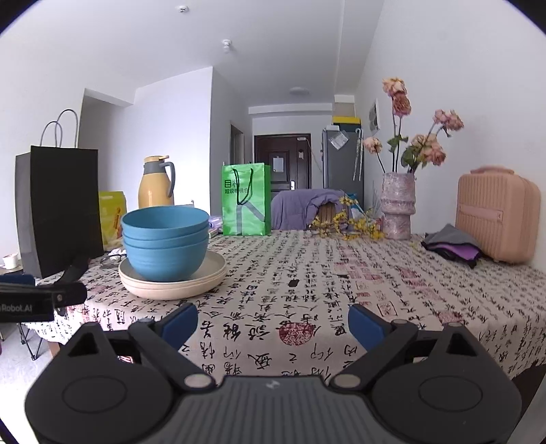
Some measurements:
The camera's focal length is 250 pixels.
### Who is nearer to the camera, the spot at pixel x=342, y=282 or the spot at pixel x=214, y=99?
The spot at pixel x=342, y=282

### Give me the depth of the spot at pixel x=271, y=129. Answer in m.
4.92 meters

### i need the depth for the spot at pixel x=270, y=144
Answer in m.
5.09 meters

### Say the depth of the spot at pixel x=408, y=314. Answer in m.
0.30 meters

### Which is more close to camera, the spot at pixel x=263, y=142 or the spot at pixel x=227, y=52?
The spot at pixel x=227, y=52

